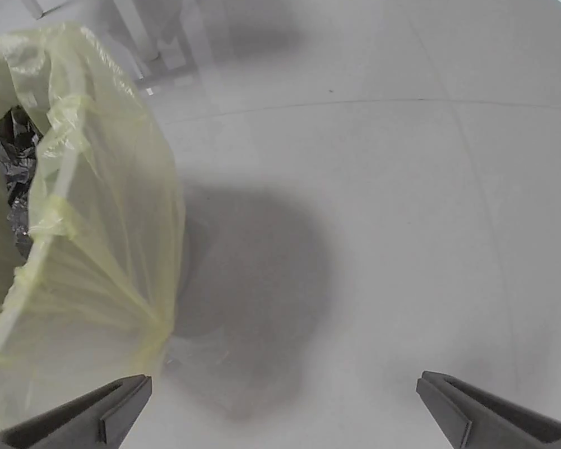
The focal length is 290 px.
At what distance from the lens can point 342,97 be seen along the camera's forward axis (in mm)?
397

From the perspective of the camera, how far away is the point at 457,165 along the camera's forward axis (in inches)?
14.33

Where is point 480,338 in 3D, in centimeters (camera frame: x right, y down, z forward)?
(24.6, 13.8, 29.8)

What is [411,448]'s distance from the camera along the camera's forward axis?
264 millimetres

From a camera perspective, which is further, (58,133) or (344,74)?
(344,74)

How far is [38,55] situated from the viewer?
0.134 meters

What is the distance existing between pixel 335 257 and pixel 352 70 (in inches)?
11.41

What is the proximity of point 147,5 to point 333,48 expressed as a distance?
15.89 inches

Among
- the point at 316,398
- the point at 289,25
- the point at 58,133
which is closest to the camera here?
the point at 58,133

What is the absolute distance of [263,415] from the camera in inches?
11.09

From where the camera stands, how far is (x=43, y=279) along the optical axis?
9.4 centimetres

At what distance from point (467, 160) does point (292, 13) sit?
386mm

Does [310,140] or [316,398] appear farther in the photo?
[310,140]

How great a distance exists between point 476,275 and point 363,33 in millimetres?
421

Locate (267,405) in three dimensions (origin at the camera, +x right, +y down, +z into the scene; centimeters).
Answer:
(-1.5, 19.7, 28.5)

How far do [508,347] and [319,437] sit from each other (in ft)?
0.855

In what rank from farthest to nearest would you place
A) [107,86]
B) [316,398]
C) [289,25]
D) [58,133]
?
[289,25]
[316,398]
[107,86]
[58,133]

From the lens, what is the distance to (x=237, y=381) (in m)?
0.294

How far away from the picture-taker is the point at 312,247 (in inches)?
13.27

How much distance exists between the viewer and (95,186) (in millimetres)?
111

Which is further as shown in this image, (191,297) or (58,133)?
(191,297)

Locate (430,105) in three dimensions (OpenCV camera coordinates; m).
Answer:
(0.226, -0.181, 0.393)

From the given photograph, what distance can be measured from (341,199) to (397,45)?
0.310m
